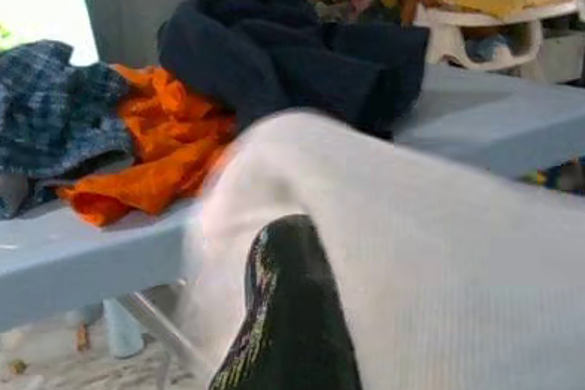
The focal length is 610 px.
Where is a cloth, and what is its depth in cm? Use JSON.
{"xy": [254, 48], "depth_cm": 43.9}
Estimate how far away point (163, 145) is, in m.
0.492
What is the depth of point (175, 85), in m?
0.519
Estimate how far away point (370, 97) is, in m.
0.458
